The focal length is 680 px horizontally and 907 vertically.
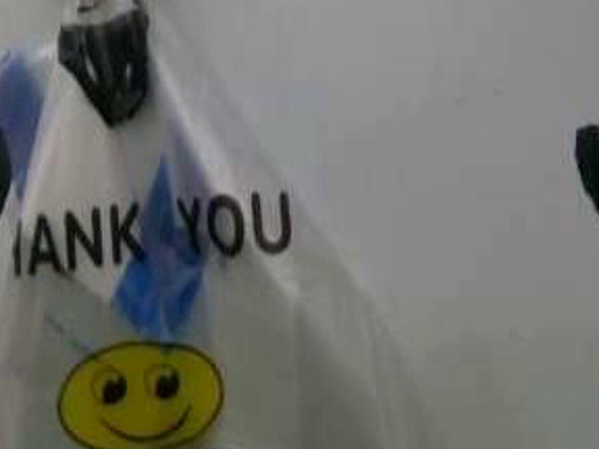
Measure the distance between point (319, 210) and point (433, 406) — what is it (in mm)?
111

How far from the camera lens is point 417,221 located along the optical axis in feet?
1.339

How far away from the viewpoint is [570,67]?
0.370m

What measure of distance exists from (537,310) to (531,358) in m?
0.021

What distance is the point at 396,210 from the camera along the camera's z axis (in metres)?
0.411

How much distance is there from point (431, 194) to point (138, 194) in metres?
0.187

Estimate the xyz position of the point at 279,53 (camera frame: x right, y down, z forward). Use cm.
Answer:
(-1.3, -8.2, 42.0)

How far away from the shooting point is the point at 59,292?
440 mm

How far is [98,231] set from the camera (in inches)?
17.23

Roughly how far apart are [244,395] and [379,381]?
0.284ft

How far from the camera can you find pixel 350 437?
0.428 metres

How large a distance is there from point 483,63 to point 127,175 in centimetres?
22.8

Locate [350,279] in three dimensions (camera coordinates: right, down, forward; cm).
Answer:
(3.0, 2.5, 42.7)

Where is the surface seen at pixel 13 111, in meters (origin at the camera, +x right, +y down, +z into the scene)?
(-0.220, -0.064, 0.487)

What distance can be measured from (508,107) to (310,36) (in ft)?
0.388

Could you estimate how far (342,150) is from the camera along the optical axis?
1.366 feet

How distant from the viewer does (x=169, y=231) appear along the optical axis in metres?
0.437

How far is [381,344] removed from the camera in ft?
1.397
